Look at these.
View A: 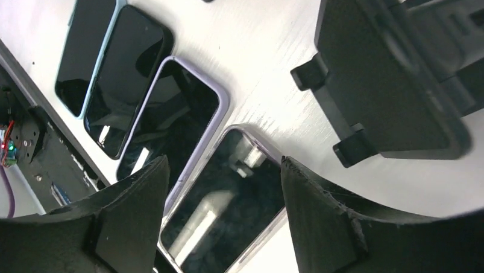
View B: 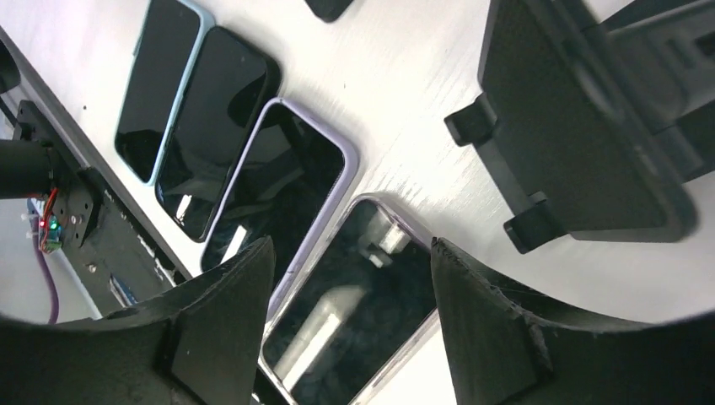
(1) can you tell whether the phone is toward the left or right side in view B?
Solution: Left
